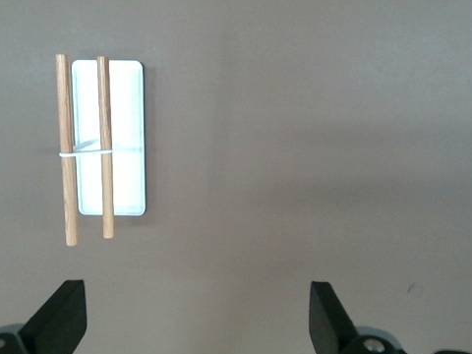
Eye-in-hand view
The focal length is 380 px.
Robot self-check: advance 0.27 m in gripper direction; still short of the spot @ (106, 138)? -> yes
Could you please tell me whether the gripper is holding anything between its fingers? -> No, it isn't.
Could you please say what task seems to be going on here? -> The open gripper may be about to pick up or move the items on the surface, though the exact task isn't clear.
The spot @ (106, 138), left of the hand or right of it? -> left
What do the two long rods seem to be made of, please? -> They seem to be made of light-coloured wood.
